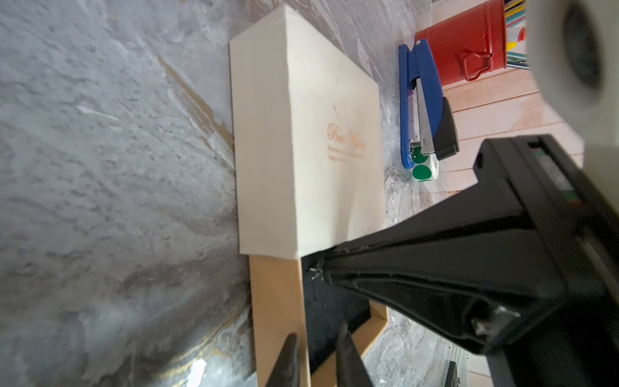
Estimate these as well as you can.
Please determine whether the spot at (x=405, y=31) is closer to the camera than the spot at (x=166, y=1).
No
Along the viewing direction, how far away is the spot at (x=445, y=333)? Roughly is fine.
11 cm
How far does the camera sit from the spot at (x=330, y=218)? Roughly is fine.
11 cm
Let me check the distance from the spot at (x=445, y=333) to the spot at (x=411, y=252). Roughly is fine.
4 cm
